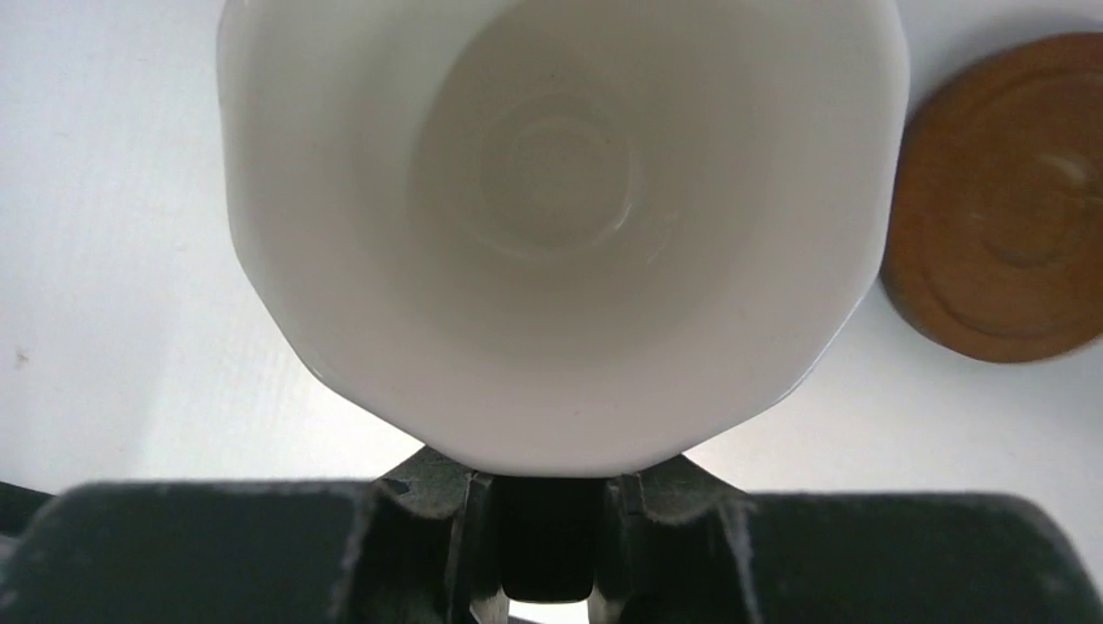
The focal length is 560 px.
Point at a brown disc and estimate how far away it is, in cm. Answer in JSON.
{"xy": [994, 256], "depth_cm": 19.7}
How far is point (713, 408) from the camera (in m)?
0.08
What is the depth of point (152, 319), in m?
0.19
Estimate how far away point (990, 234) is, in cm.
19.5
